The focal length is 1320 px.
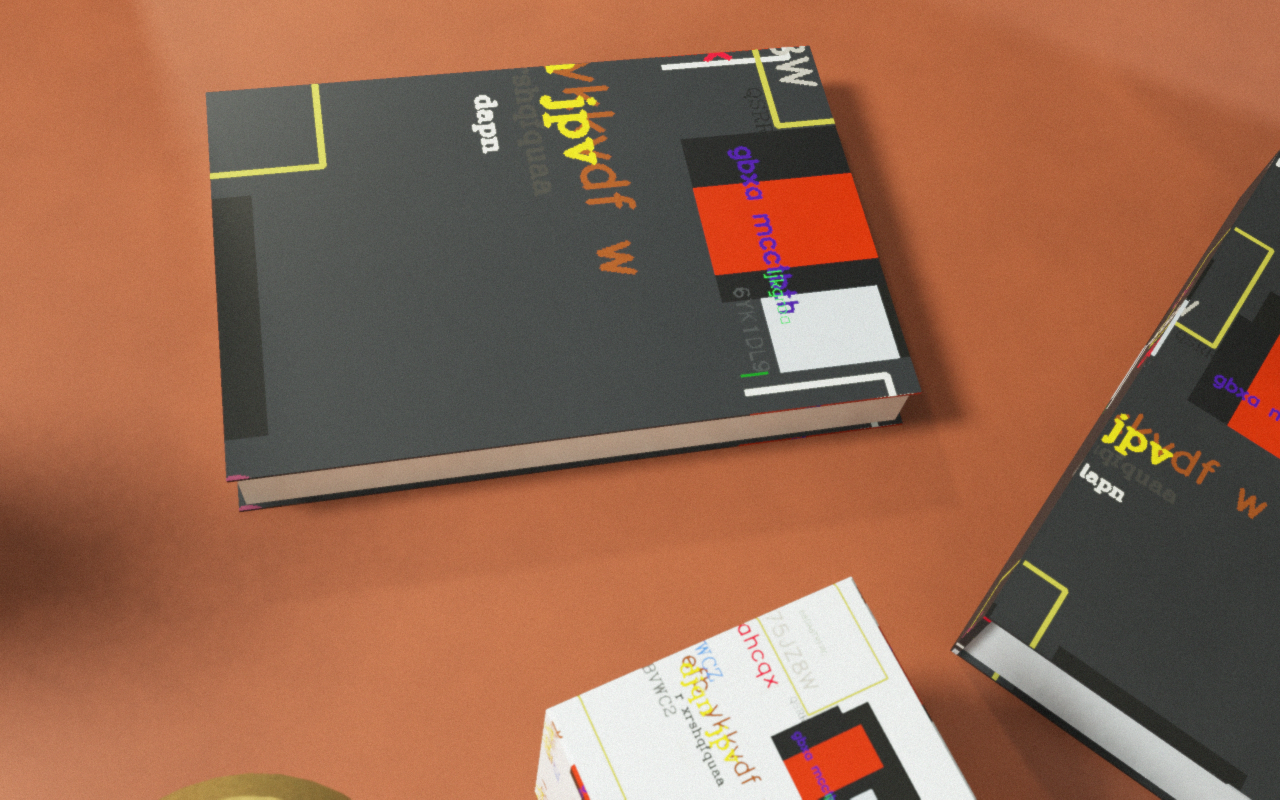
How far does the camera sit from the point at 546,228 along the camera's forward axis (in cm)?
37.1

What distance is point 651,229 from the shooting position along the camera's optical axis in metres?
0.374

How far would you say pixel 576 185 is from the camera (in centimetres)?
37.9

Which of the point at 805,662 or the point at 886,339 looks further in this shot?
the point at 886,339

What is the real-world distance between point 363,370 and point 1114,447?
7.77 inches

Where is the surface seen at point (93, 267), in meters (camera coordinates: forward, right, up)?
(0.373, -0.154, 0.037)

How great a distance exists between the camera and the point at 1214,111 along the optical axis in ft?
1.455

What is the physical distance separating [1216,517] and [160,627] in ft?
0.880

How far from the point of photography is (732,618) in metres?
0.343

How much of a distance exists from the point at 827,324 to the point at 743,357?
2.7cm

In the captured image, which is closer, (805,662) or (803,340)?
(805,662)

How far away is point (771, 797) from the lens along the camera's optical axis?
246 millimetres

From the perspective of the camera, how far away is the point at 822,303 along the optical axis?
14.48 inches

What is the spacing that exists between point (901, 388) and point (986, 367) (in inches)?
1.69

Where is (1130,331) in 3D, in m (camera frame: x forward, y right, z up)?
(0.398, 0.148, 0.021)

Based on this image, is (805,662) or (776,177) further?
(776,177)

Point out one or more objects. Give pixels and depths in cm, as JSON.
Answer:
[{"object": "book", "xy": [539, 273], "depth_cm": 36.3}]

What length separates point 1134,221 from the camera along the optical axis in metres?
0.418
